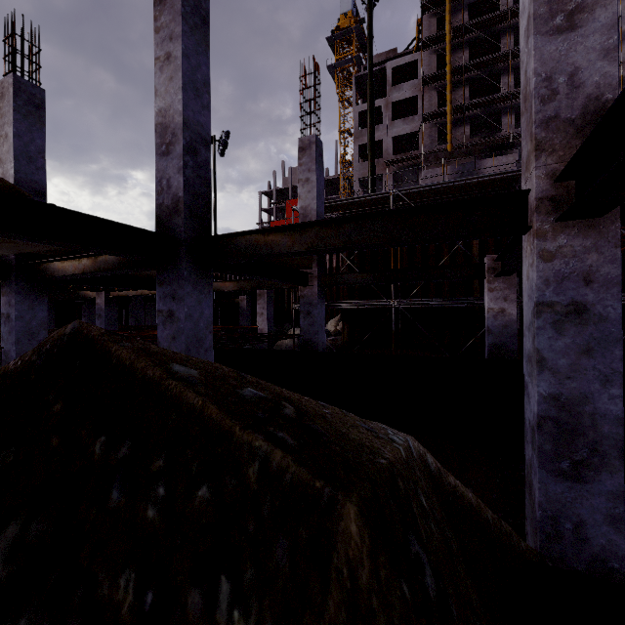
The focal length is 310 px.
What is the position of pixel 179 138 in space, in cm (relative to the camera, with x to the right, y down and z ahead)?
(-203, -265, 476)

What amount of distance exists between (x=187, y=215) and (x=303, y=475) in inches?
192

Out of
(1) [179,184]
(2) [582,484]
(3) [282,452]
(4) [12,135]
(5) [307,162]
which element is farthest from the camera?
(5) [307,162]

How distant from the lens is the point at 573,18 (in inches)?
109

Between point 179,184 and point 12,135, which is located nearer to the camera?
point 179,184

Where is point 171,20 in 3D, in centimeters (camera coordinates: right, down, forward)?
(-218, -451, 482)

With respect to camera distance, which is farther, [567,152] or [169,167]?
[169,167]

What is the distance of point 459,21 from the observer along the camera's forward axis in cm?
3319

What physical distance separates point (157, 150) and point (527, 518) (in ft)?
22.7

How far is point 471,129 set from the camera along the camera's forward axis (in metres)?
35.7

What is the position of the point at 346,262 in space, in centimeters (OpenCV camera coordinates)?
(146, -218, 1354)

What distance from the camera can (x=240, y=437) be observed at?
80 centimetres

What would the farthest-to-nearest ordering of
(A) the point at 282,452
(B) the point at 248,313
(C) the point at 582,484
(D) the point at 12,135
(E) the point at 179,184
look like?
(B) the point at 248,313 > (D) the point at 12,135 > (E) the point at 179,184 > (C) the point at 582,484 > (A) the point at 282,452

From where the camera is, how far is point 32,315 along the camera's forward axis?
709 cm

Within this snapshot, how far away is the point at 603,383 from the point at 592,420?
34cm

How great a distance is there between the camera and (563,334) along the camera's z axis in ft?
9.21

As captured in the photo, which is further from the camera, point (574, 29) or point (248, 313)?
point (248, 313)

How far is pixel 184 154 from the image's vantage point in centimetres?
475

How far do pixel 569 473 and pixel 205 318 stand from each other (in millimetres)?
4856

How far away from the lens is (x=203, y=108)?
513cm

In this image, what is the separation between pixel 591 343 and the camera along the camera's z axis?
273cm

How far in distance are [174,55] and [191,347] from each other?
4.49m

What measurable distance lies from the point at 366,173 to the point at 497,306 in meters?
34.4
